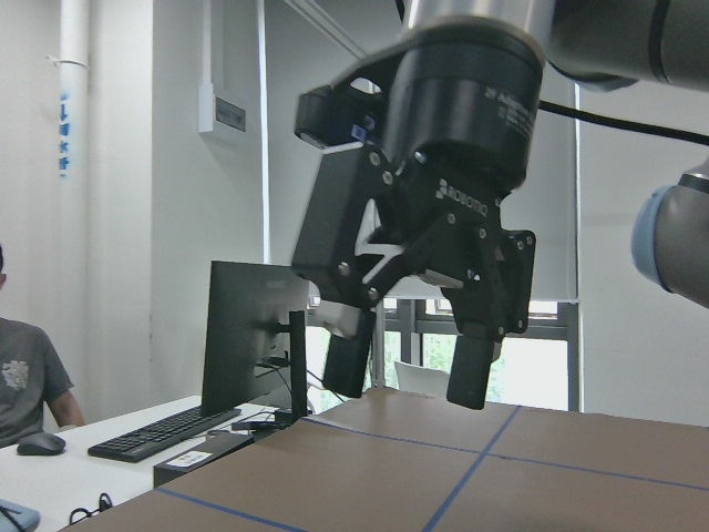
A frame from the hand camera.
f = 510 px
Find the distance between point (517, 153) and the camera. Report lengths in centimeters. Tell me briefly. Depth: 23.3 cm.
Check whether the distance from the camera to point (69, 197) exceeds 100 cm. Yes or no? yes
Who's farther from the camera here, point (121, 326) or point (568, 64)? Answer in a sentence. Point (121, 326) is the more distant one.
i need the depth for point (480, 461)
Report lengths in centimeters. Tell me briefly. Around 87.6 cm.
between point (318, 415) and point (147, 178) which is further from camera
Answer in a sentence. The more distant is point (147, 178).
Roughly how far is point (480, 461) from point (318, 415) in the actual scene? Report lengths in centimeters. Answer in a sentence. I'd say 39.9 cm.
